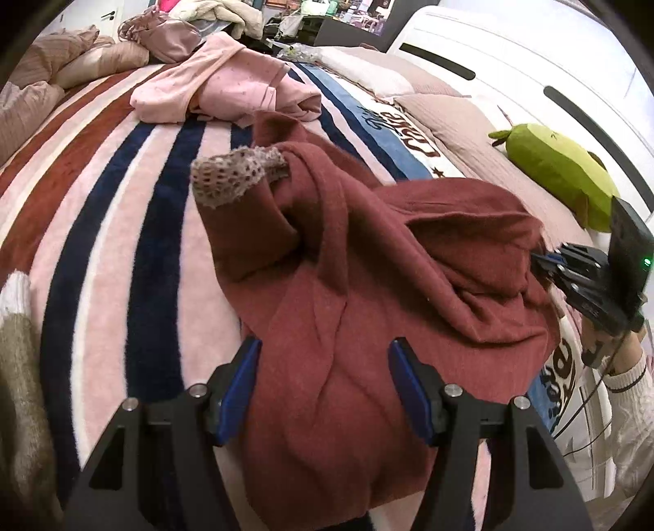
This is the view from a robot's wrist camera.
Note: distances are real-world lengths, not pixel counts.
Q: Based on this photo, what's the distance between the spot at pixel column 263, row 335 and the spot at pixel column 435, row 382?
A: 0.076 m.
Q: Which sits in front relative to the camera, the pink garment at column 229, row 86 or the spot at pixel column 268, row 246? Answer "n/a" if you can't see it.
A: The spot at pixel column 268, row 246.
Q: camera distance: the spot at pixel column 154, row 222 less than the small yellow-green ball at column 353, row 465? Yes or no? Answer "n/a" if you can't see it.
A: n/a
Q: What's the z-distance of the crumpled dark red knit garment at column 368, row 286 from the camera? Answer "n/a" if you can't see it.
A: 0.126 m.
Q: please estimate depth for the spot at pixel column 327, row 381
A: 0.104 m.
